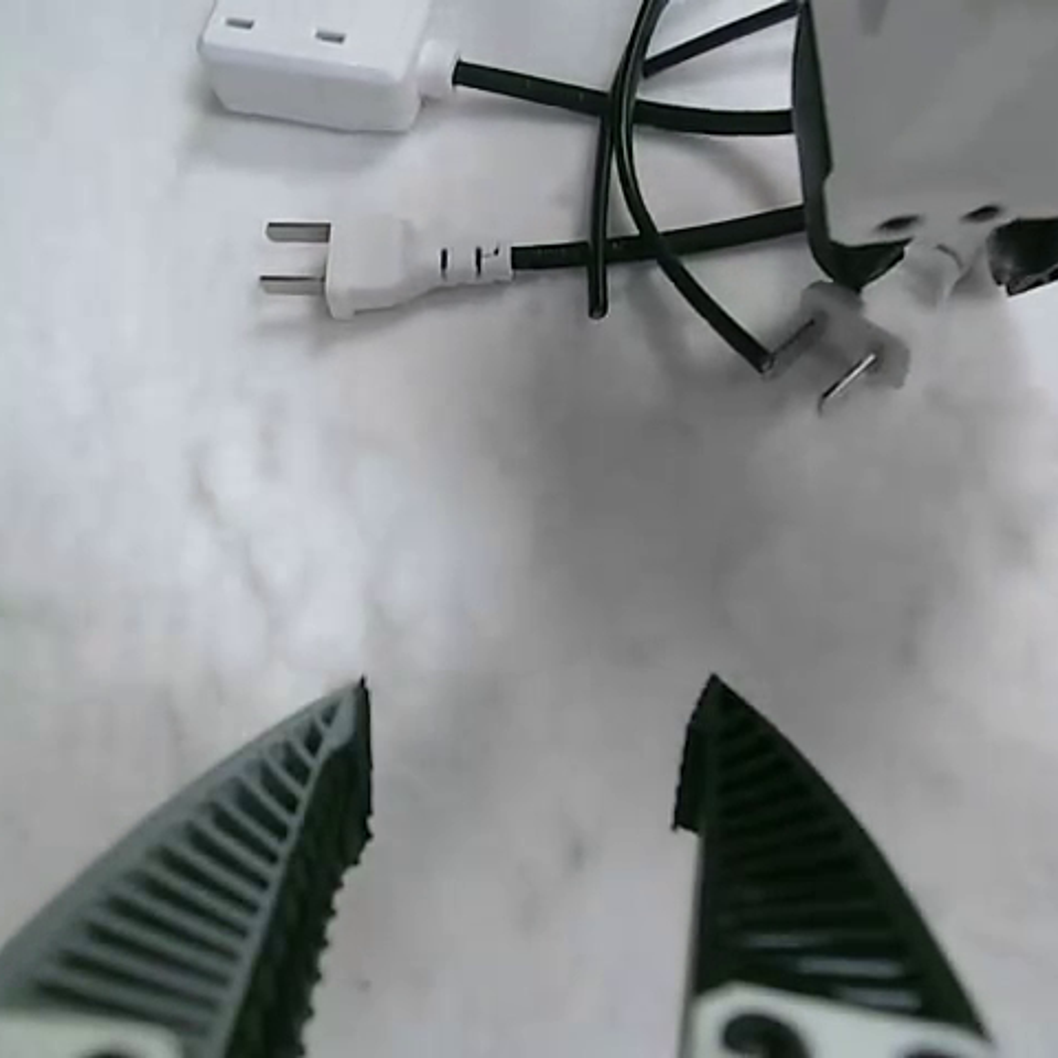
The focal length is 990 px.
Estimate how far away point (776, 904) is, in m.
0.091
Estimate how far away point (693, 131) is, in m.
0.207
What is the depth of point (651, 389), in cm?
19.4
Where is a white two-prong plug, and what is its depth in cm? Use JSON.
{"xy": [364, 265], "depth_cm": 20.6}
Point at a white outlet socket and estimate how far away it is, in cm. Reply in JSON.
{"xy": [316, 54], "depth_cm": 21.3}
